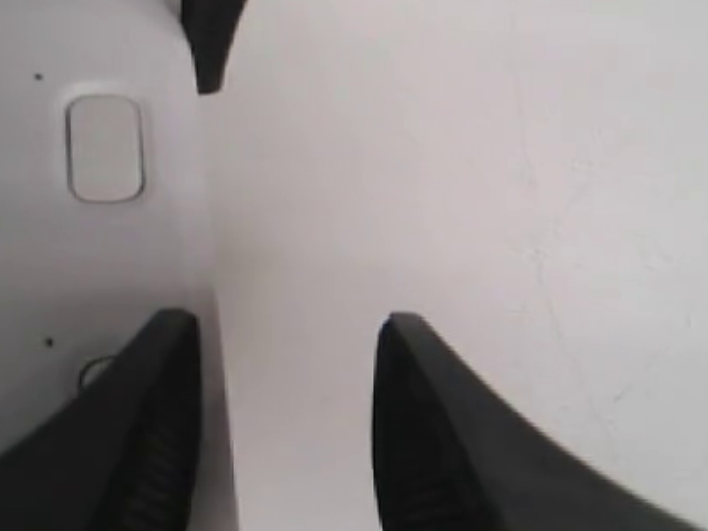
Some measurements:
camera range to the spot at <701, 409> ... 7.3 in
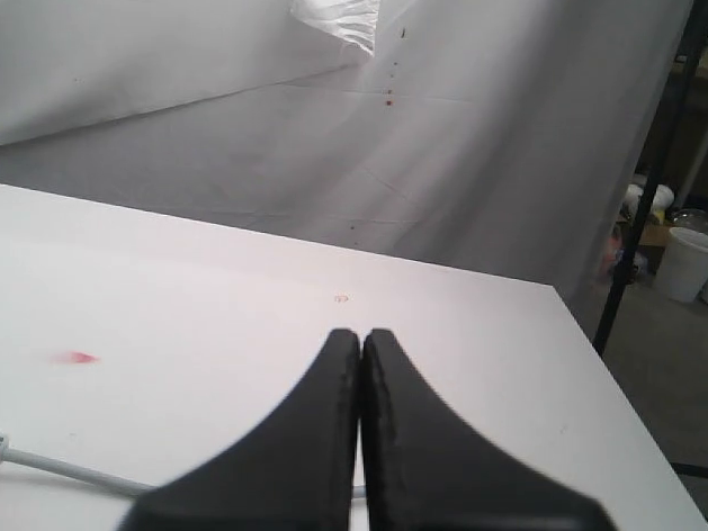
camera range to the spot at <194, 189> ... 39.7 in
